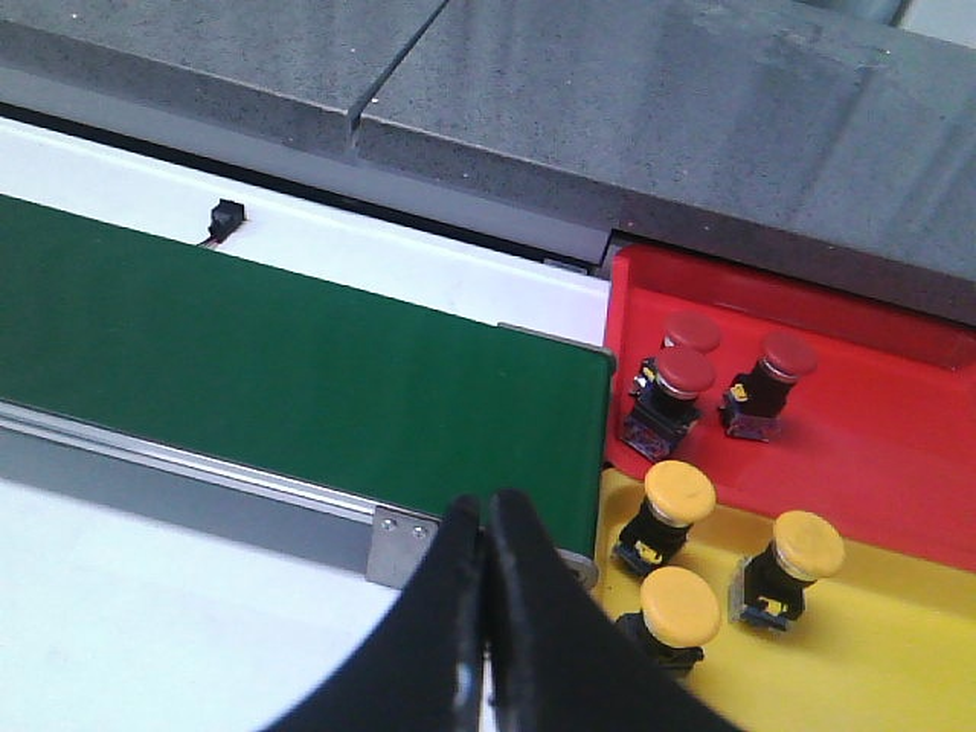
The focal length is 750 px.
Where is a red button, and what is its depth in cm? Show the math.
Location: (690, 328)
Endpoints: (666, 324), (720, 338)
Size in the image = √((720 - 666)² + (338 - 324)²) = 56 px
Physical size ≈ 3.6 cm
Distance from the camera = focal length × physical size / size in the image = 750 × 3.6 / 56 = 48.2 cm
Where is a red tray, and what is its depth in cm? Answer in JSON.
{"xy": [873, 453], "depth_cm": 54.8}
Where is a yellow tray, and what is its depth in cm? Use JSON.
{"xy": [879, 654], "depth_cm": 43.0}
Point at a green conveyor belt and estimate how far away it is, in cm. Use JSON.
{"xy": [138, 334], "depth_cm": 41.9}
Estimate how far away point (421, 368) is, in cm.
43.8
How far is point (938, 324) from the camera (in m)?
0.607
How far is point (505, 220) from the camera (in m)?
0.635
